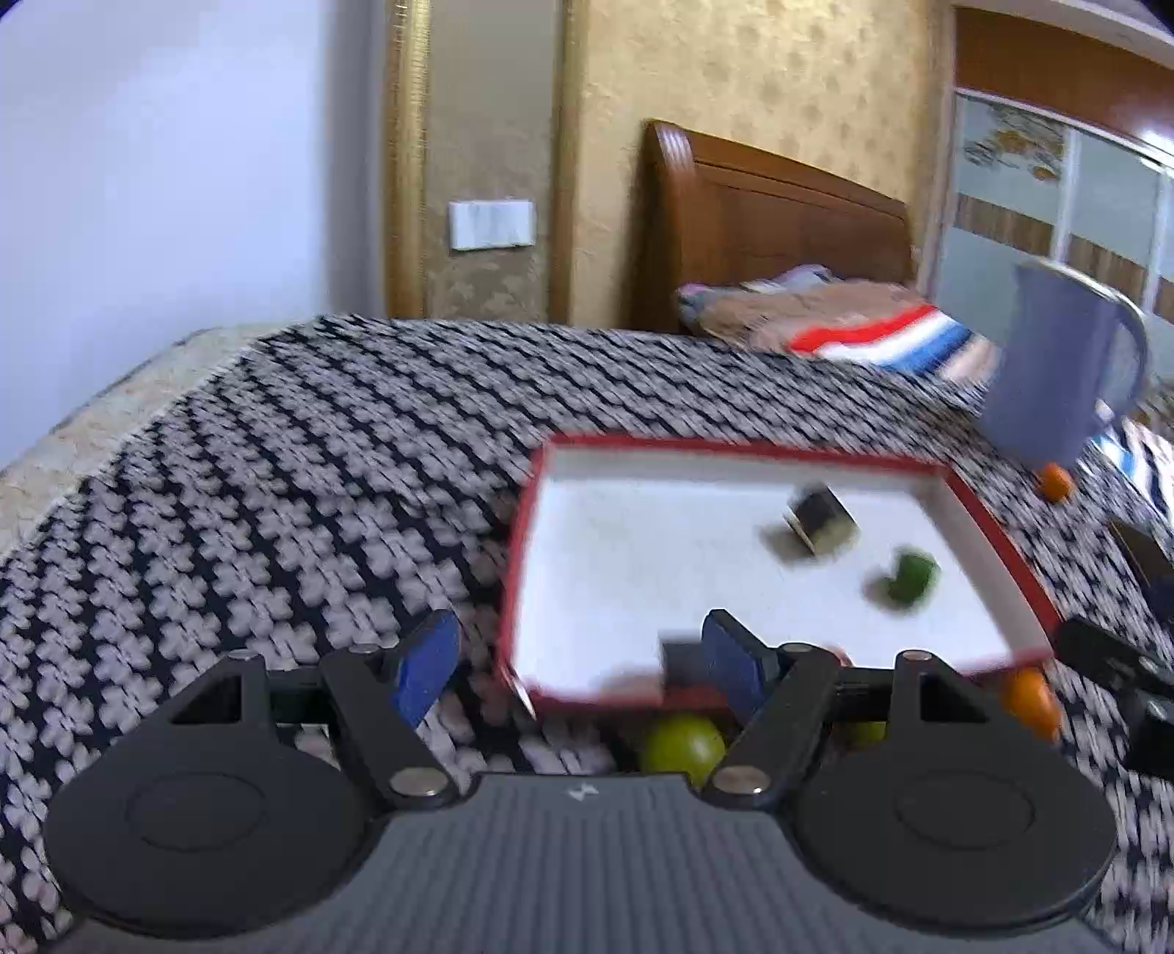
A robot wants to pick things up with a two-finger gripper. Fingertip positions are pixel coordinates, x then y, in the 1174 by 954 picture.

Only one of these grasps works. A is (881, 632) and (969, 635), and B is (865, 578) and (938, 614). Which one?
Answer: B

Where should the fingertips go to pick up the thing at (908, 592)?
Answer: [[862, 591], [943, 590]]

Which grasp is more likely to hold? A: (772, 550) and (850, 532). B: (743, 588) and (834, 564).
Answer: A

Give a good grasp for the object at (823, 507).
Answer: [[771, 521], [862, 557]]

